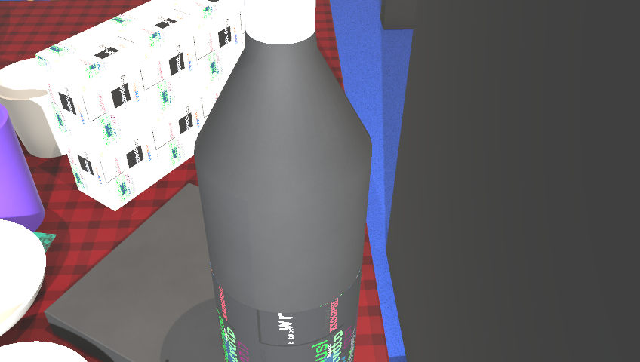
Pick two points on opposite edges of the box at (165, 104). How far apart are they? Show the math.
Physical size ≈ 16.2 cm
Edges: (123, 13), (189, 157)
Size in pixels = √((189 - 123)² + (157 - 13)²) = 158 px
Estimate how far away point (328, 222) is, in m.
0.29
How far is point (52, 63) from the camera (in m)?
0.52
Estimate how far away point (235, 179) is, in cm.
27.4
